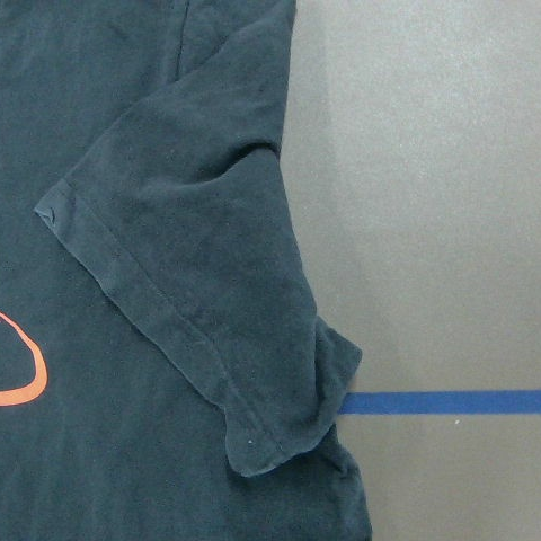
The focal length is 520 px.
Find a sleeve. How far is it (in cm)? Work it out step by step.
Position in the image: (171, 209)
Edge pixels: (161, 88), (234, 468)
Size in pixels = sqrt((234 - 161)^2 + (468 - 88)^2) = 387 px
True size ≈ 19.3 cm
Depth = focal length * true size / size in pixels = 520 * 19.3 / 387 = 25.9 cm
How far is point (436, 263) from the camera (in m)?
0.238
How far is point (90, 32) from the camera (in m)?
0.309
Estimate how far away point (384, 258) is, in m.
0.245
